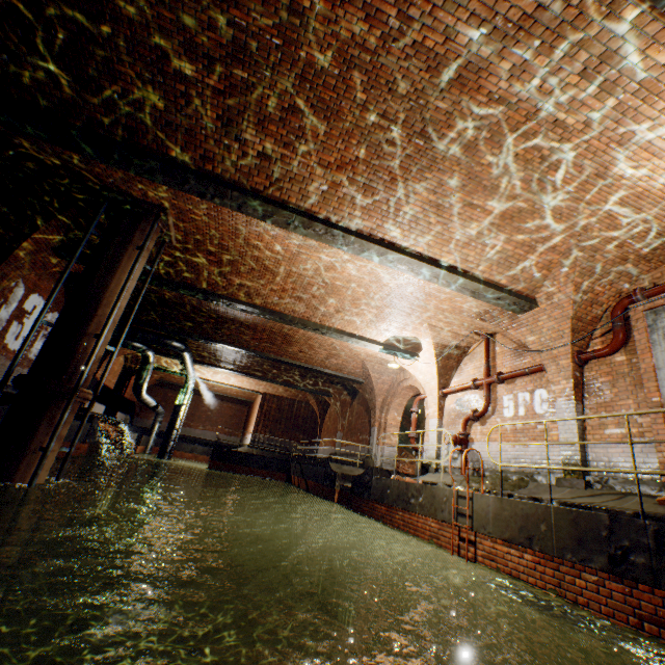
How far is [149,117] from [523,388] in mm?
10197

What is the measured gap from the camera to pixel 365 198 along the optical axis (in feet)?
20.3

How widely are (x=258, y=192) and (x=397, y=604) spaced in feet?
32.0

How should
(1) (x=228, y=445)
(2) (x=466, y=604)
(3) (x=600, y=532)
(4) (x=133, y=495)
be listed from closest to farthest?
(3) (x=600, y=532)
(2) (x=466, y=604)
(4) (x=133, y=495)
(1) (x=228, y=445)

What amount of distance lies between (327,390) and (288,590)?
33.7 ft

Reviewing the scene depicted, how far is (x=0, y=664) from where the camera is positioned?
23.1ft

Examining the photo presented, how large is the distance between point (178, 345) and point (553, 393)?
609 inches

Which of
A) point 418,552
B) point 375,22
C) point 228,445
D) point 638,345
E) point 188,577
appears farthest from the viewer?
point 228,445

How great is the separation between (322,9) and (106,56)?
10.6ft

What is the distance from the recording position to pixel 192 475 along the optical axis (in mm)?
28312

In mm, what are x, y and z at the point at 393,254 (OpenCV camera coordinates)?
(1286, -1660, 7035)

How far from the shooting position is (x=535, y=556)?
518 centimetres

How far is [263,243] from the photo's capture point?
8219 millimetres

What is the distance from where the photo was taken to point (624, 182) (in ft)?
17.0

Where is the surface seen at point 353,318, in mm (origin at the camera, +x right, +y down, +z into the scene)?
(705, -464, 11008)

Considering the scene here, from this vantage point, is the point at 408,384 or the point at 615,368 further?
the point at 408,384

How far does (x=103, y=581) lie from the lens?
11953 millimetres

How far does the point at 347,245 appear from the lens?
23.1 feet

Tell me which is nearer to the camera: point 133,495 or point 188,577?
point 188,577

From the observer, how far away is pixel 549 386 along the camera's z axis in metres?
8.30

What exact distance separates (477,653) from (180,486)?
27831mm

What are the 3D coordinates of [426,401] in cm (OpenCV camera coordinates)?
(366, 269, 1294)

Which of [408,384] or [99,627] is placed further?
[408,384]
